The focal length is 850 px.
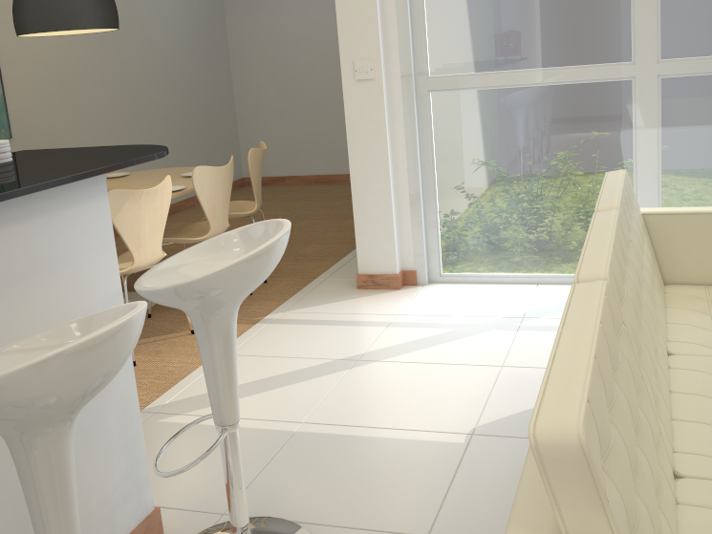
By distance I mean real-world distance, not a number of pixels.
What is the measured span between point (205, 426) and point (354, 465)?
2.48ft

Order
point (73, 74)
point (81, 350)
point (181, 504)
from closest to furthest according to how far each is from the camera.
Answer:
point (81, 350) < point (181, 504) < point (73, 74)

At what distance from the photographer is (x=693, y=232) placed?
329 centimetres

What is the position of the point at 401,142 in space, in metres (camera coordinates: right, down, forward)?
(0.28, -0.75, 5.09)

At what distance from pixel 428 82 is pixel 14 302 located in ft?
11.0

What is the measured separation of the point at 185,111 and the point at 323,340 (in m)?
5.10

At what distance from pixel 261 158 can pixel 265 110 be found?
4278 millimetres

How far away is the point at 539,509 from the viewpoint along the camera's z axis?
133cm

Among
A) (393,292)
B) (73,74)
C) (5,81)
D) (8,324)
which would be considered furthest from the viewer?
(73,74)

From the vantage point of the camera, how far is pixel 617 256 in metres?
2.17

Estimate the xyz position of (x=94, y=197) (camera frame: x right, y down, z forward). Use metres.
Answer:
(-0.74, -0.20, 2.41)

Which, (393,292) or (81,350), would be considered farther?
(393,292)

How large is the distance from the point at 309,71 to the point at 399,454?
275 inches

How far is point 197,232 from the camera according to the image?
526 centimetres

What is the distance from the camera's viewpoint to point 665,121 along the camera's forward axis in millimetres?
4637

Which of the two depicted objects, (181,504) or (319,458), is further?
(319,458)

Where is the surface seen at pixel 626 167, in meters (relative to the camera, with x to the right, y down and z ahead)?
(1.54, -0.56, 4.77)

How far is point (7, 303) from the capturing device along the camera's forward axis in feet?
6.86

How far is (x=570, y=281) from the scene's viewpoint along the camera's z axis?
16.5 ft

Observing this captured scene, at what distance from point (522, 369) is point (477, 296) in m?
1.17

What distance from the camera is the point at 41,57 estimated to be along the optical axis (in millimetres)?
6740

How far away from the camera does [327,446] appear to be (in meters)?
3.25

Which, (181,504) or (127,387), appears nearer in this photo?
(127,387)
